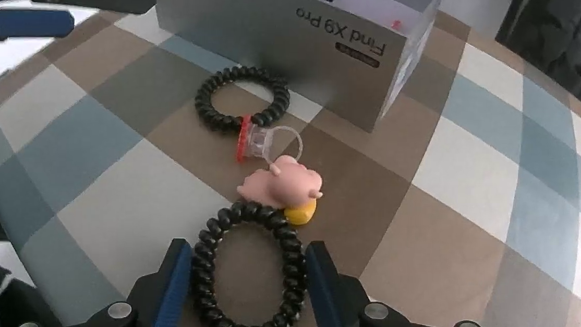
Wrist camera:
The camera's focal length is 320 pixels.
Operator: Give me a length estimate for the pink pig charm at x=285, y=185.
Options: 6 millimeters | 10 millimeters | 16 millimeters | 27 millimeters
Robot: 27 millimeters
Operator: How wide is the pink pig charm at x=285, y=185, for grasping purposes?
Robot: 19 millimeters
